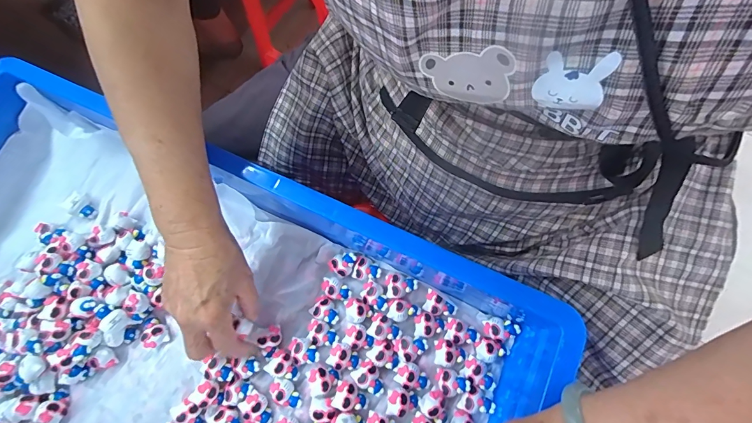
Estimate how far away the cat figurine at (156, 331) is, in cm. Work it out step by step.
Endpoints: (154, 316), (154, 348)
True size: about 3.5 cm
Size in pixels = 348 - 316 = 32 px
Focal length: about 370 px
Depth = focal length * true size / size in pixels = 370 * 3.5 / 32 = 40.5 cm
